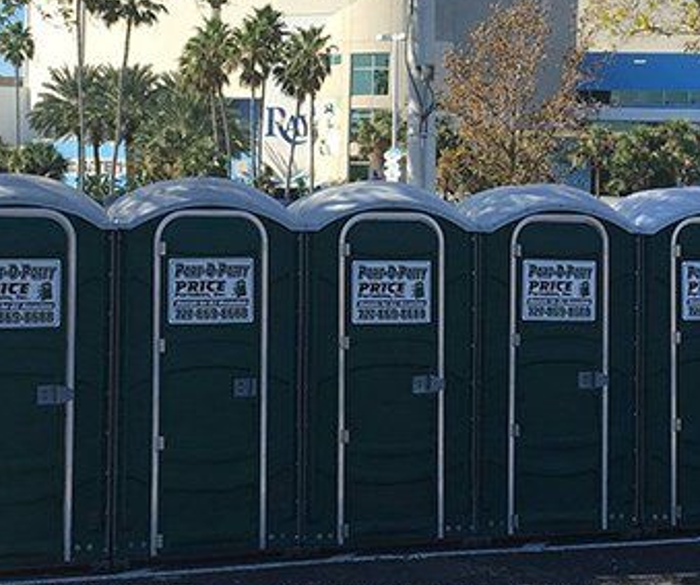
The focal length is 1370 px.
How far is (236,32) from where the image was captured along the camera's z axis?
60.7m

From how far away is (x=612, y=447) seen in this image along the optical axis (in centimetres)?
917

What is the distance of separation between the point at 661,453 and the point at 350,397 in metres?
2.24

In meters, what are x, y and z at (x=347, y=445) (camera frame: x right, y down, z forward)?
(-0.01, 0.96, 8.66)

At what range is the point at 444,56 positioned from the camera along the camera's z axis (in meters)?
49.5

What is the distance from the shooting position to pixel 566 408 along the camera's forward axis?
9071 mm

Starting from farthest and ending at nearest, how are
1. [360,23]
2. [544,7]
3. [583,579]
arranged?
1. [360,23]
2. [544,7]
3. [583,579]

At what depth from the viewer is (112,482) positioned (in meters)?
8.16

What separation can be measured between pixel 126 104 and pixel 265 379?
203 feet

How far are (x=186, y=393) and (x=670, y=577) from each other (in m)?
3.05

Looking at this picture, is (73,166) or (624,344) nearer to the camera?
(624,344)

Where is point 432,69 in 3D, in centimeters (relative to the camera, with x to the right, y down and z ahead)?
(72, -194, 1185)

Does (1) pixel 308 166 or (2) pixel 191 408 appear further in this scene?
(1) pixel 308 166

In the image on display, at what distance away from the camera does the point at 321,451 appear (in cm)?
861

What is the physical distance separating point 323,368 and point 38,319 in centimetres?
178

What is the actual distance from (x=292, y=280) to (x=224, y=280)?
44cm

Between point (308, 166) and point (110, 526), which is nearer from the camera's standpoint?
point (110, 526)

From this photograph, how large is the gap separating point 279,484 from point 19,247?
84.4 inches

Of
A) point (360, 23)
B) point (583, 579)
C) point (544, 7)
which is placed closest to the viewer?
point (583, 579)

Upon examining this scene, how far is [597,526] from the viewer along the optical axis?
9117 mm

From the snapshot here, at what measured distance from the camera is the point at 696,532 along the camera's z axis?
9.39m

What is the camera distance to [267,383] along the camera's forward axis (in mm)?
8470

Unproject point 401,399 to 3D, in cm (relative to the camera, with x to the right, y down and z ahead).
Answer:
(33, 68, 875)
